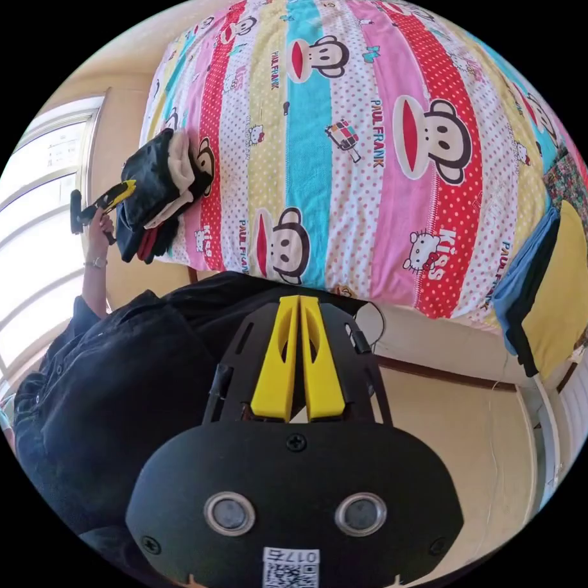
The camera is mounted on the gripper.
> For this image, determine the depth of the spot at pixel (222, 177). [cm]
The camera is 47.0 centimetres from the spot at pixel (222, 177).
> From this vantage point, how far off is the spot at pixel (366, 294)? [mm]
About 404 millimetres.
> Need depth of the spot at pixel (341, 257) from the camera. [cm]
Close to 40.4 centimetres.
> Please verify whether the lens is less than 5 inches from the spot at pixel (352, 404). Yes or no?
yes
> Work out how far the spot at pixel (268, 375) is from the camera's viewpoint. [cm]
Maybe 6.9 centimetres.
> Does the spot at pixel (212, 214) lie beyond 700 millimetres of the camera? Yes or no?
no
